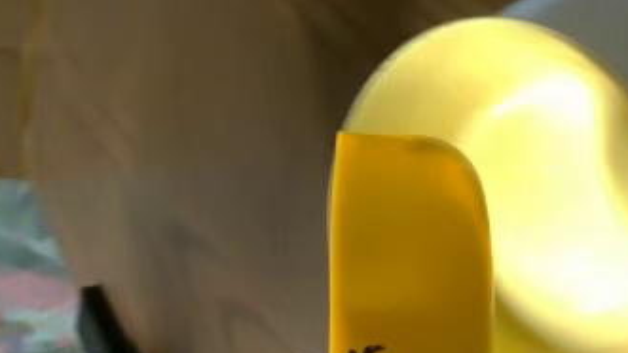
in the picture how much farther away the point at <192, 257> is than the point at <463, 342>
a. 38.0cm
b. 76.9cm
a
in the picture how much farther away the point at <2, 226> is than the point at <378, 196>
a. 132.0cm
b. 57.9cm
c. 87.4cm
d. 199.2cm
c
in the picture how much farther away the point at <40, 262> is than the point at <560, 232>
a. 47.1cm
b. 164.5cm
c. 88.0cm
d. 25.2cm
c
